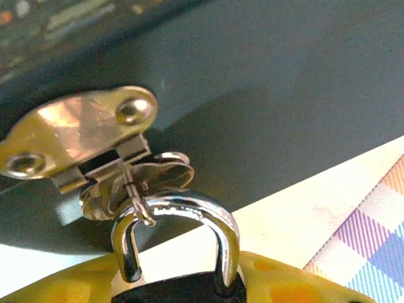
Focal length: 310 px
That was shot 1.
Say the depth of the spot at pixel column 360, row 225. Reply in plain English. It's 789 millimeters away.
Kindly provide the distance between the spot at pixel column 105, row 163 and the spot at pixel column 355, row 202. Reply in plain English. Around 771 millimeters, point to point.
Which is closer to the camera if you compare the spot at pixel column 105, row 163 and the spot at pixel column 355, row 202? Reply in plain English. The spot at pixel column 105, row 163 is closest.
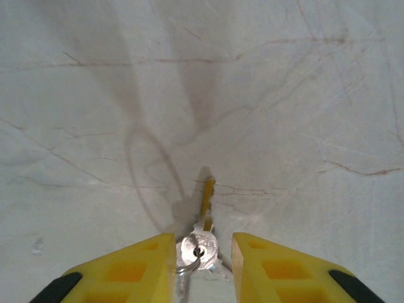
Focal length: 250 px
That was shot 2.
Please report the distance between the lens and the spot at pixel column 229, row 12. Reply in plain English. Approximately 86 millimeters.
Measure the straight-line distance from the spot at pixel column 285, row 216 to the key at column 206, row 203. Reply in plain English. 35 millimeters
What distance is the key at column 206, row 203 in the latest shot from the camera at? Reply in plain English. The camera is 107 millimeters from the key at column 206, row 203 in the latest shot.
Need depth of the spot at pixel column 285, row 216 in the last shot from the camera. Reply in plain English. 107 millimeters.
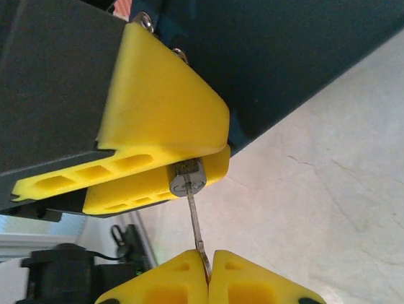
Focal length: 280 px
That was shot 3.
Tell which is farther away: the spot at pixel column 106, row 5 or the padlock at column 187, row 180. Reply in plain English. Looks like the spot at pixel column 106, row 5.
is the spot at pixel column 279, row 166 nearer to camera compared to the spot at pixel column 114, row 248 Yes.
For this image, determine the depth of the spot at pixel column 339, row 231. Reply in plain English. It's roughly 201 millimeters from the lens.
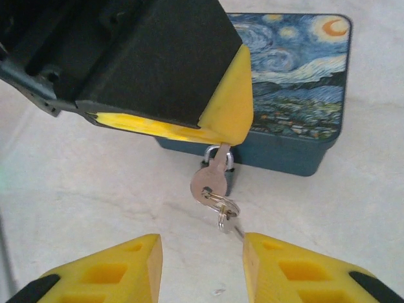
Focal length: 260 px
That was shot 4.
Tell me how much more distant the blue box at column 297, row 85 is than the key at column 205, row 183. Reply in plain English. The blue box at column 297, row 85 is farther by 87 millimeters.
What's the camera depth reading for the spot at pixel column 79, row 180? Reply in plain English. Approximately 290 millimeters.
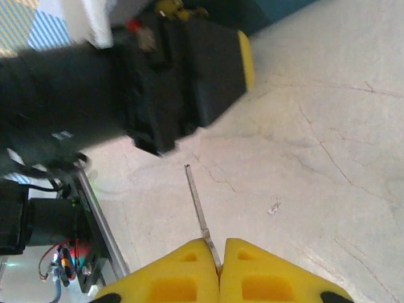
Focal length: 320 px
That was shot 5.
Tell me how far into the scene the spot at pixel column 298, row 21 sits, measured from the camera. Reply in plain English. Roughly 206 millimeters.
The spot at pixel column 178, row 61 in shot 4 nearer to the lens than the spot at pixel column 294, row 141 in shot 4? Yes.
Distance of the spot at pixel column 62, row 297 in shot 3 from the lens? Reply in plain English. 305 millimeters from the camera.
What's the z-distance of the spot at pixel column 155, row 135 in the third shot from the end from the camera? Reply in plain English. 69 millimeters from the camera.
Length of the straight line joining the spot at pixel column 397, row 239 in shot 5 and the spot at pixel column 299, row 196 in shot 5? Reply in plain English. Close to 57 millimeters.
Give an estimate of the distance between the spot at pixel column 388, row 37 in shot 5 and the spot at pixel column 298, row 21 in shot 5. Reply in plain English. roughly 64 millimeters
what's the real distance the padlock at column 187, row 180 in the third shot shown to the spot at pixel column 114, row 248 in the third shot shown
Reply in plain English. About 479 millimeters.
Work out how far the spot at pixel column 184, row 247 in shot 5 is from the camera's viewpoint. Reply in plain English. Around 86 millimeters.
